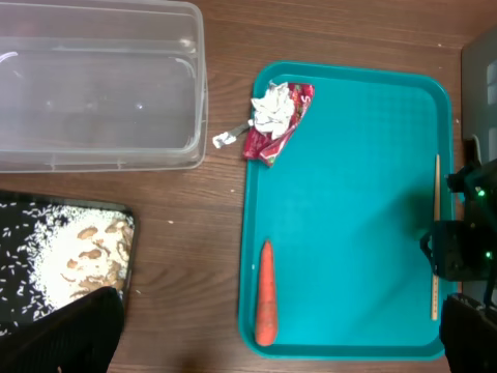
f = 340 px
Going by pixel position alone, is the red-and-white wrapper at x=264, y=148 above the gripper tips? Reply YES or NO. YES
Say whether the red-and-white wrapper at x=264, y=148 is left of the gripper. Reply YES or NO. YES
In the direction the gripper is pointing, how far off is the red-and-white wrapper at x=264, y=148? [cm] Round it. 37 centimetres
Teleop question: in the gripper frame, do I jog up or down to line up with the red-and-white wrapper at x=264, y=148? down
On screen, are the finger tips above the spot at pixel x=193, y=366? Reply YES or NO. YES
